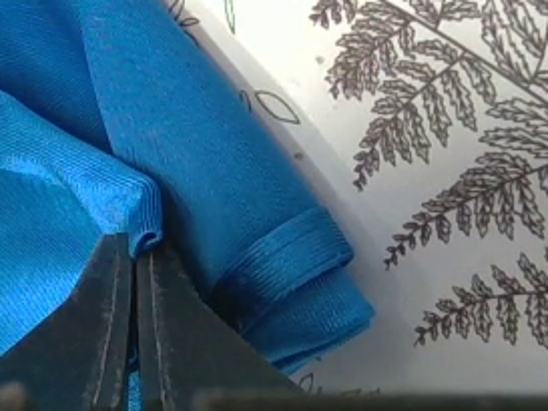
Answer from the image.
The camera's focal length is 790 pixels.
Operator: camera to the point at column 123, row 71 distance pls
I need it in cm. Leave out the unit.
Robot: 13.5
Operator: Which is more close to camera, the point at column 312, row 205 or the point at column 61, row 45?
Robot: point at column 312, row 205
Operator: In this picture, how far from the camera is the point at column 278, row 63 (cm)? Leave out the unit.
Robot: 12.9
